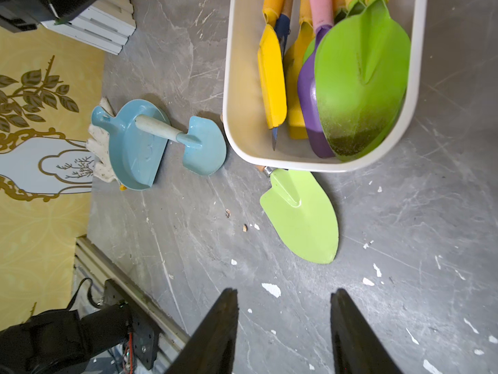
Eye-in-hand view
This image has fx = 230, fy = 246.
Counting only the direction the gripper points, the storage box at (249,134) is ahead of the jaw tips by 6 in.
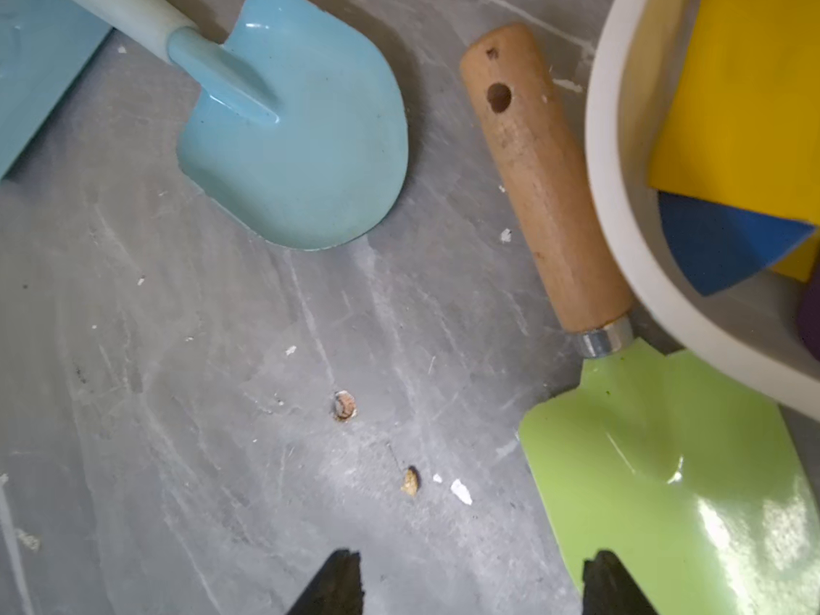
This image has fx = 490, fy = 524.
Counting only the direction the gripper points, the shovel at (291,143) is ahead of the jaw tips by 5 in.
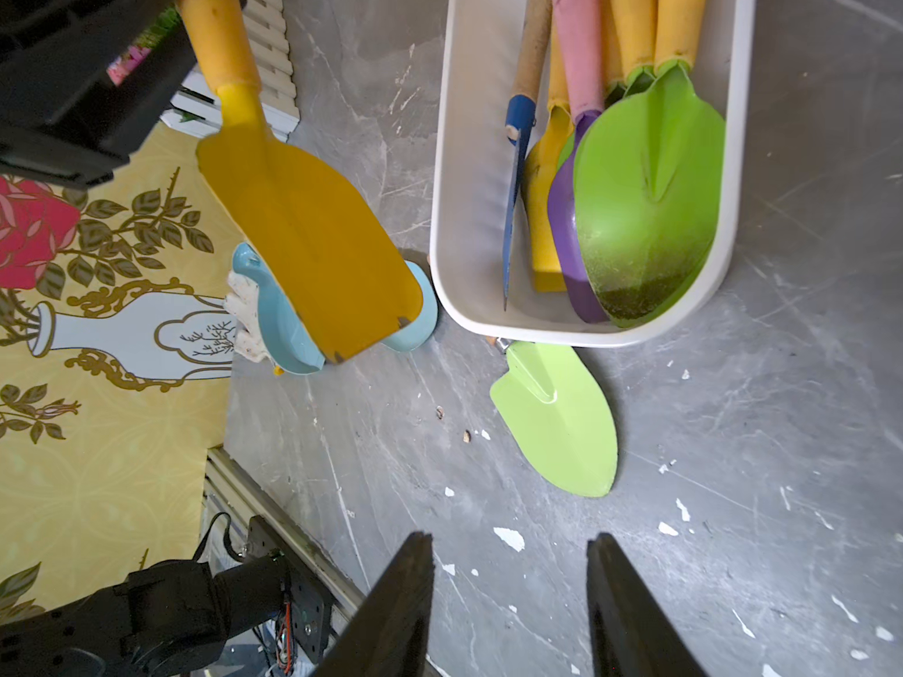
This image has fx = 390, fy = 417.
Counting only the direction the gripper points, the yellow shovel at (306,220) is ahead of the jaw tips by 3 in.
